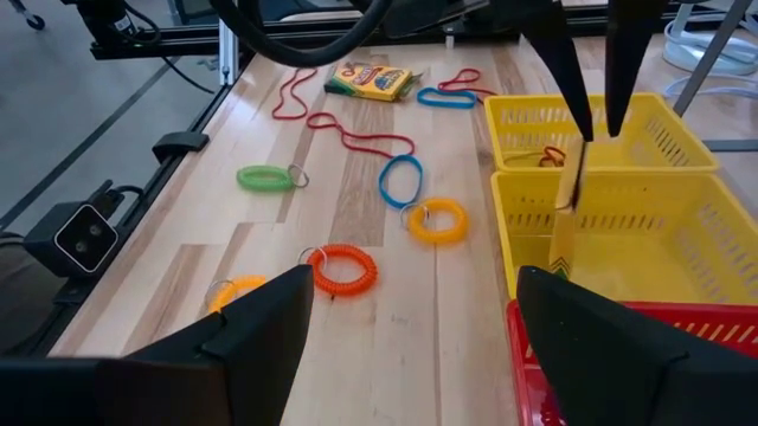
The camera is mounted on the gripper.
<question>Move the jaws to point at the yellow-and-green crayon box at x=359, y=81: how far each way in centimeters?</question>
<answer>left by 3.7, then up by 4.3</answer>
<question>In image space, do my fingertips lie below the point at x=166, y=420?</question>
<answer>no</answer>
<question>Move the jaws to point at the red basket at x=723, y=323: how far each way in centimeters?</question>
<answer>right by 16.7, then down by 6.6</answer>
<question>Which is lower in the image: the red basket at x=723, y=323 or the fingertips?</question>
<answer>the red basket at x=723, y=323</answer>
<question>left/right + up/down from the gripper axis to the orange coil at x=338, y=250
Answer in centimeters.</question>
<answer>left by 4.4, then down by 8.0</answer>
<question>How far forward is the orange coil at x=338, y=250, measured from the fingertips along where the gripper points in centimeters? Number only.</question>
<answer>18.4</answer>
